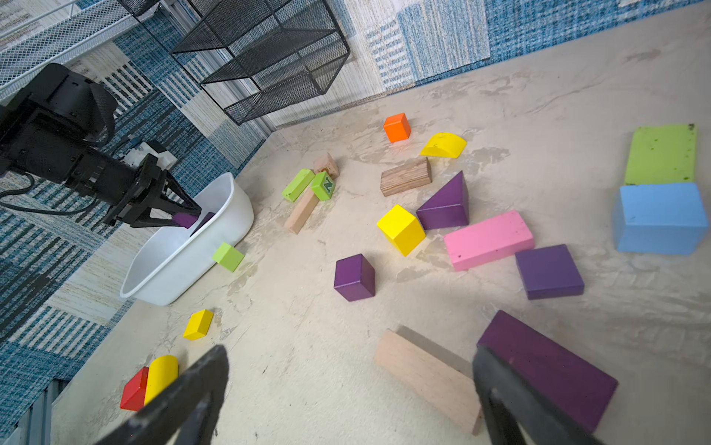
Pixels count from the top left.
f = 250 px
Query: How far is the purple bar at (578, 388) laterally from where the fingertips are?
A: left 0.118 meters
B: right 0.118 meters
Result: B
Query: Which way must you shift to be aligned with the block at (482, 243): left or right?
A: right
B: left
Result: A
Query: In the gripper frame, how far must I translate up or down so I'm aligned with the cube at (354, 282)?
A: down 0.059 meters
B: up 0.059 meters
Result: A
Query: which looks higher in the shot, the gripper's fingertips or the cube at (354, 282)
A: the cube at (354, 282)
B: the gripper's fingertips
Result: A
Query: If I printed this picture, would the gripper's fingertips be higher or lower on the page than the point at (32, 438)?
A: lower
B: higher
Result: B
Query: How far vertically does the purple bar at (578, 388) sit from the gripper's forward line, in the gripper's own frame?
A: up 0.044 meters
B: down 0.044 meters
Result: B
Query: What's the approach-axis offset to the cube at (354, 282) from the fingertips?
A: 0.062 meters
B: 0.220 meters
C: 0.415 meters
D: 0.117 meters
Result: D
